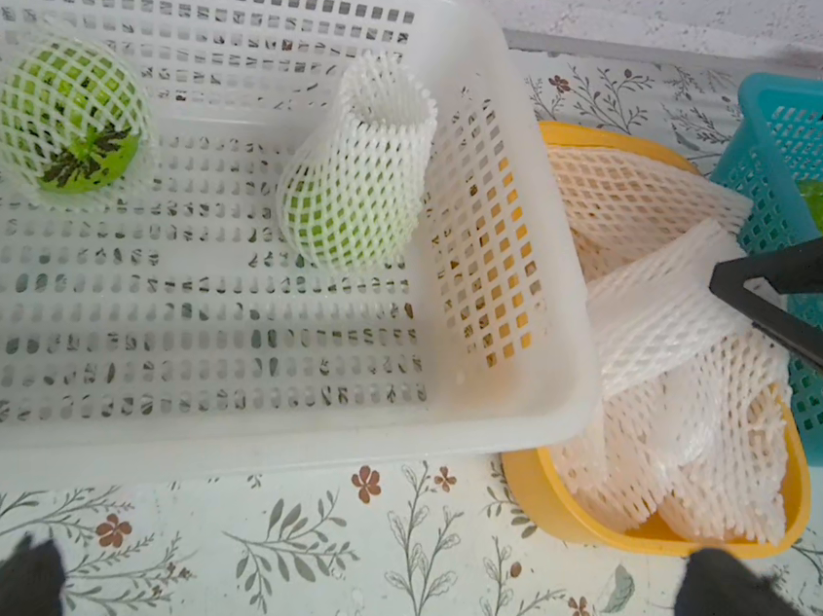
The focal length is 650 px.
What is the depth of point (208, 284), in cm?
37.7
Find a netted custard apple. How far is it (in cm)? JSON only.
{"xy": [69, 129], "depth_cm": 33.3}
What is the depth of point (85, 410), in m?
0.328
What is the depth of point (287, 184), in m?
0.371
